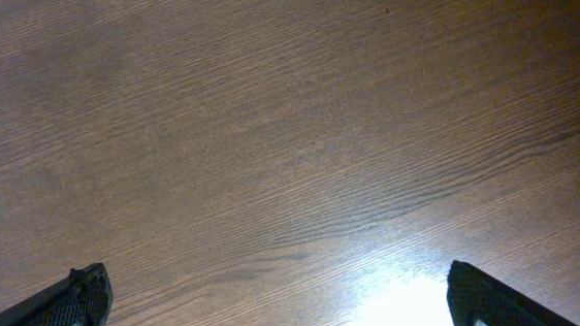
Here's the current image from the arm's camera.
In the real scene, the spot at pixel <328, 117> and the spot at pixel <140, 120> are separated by 7 inches, point to point.
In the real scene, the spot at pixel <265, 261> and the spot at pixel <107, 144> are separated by 7 inches, point to point.
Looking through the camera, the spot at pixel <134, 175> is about 12 inches away.
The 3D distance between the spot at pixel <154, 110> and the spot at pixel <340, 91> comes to 7 inches.
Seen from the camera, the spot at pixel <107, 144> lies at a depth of 12 inches.
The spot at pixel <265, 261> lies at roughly 13 inches from the camera.
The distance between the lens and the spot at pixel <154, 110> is 12 inches.
